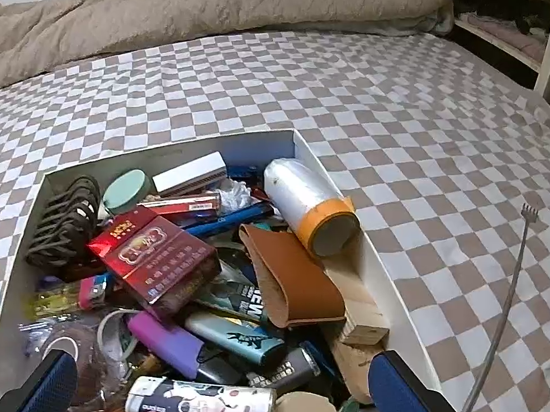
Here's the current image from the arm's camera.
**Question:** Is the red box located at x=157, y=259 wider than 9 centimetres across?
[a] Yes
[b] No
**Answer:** [b]

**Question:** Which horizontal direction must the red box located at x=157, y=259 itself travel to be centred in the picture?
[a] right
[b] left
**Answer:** [a]

